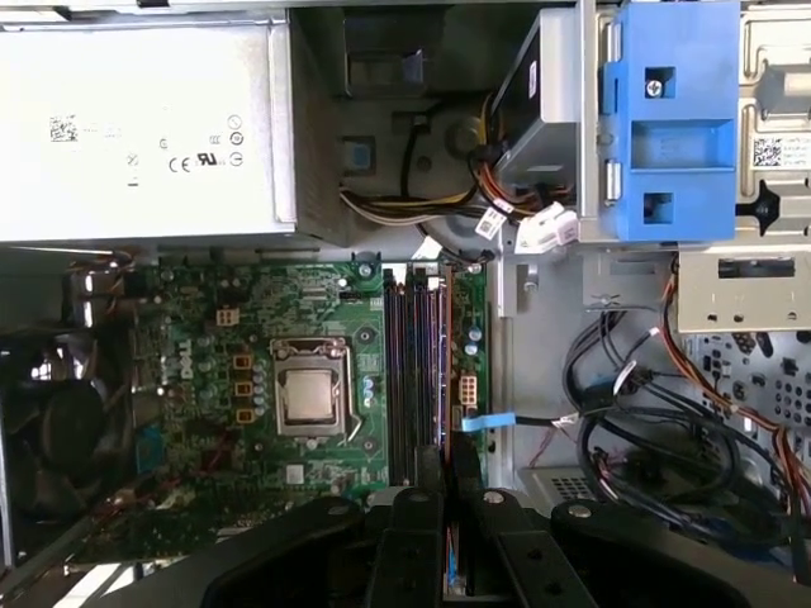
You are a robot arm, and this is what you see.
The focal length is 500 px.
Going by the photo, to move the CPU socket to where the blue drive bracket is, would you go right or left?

Right.

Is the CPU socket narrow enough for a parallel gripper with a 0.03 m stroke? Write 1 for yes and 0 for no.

0

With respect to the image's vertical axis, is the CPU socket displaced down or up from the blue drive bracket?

Down.

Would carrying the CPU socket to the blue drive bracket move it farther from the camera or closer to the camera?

Closer.

